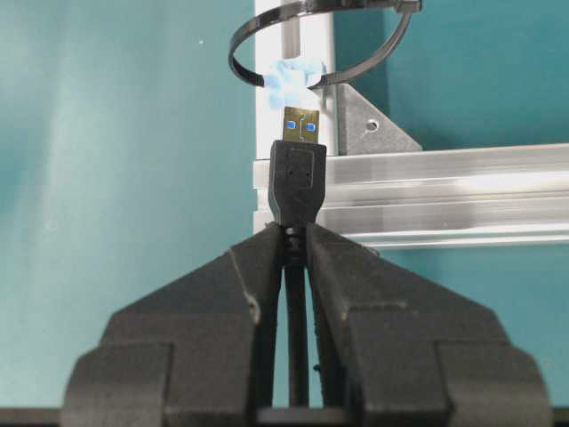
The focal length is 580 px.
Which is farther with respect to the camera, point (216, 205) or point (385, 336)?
point (216, 205)

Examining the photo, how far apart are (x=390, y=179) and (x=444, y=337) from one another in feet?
0.425

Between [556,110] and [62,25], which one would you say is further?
[62,25]

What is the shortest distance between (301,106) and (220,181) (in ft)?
0.169

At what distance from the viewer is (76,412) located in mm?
66

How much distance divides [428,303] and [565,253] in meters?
0.146

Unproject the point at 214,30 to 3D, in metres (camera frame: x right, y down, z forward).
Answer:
(-0.029, -0.083, 0.250)

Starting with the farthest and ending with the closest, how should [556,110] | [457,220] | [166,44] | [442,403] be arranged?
1. [166,44]
2. [556,110]
3. [457,220]
4. [442,403]

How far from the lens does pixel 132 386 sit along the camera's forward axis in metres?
0.067

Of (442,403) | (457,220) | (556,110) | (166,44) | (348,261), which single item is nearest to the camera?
(442,403)

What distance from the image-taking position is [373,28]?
0.786ft

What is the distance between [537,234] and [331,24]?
0.105 metres

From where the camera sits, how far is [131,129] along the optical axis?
0.802 feet

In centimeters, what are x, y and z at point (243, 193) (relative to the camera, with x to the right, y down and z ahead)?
(-1.5, -1.1, 23.2)

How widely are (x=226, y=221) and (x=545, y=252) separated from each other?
12.0cm

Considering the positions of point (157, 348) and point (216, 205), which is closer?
point (157, 348)

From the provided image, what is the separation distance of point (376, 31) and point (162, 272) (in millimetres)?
132

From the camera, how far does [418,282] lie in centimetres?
9.7

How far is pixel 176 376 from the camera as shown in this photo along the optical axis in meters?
0.070

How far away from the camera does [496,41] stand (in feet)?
0.758

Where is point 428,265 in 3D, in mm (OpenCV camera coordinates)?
(54, 16, 213)

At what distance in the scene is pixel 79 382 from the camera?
68 millimetres

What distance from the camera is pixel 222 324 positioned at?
0.078m
